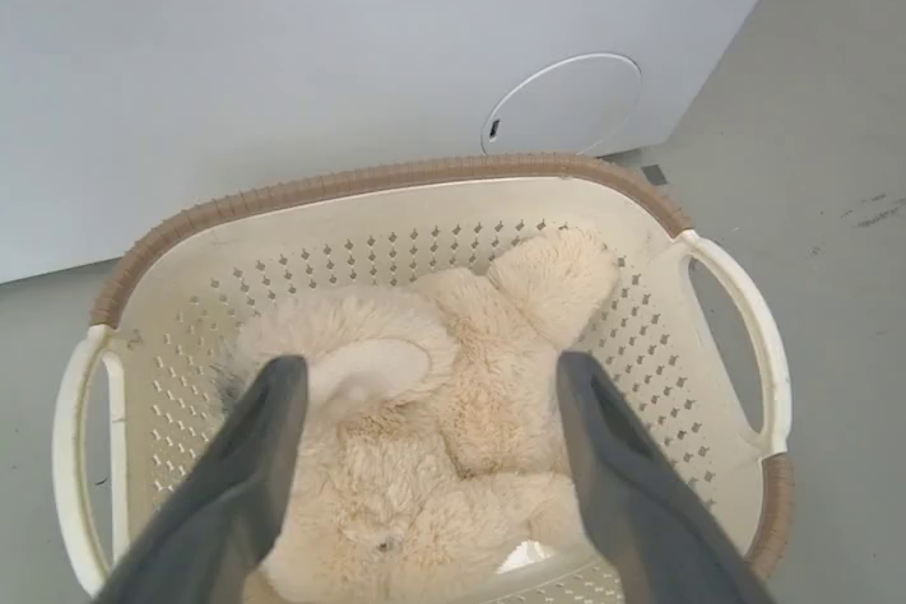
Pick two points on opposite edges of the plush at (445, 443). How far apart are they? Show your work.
Physical size ≈ 14.5 cm
Endpoints: (407, 288), (480, 583)
Size in the image = √((480 - 407)² + (583 - 288)²) = 304 px
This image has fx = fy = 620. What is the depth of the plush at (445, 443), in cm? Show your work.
Depth = focal length × physical size / size in the image = 620 × 14.5 / 304 = 29.6 cm
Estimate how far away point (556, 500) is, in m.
0.31
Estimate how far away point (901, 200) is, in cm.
53.5
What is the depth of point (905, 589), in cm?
41.2
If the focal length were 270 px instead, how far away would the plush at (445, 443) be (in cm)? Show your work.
Depth = focal length × physical size / size in the image = 270 × 14.5 / 304 = 12.9 cm
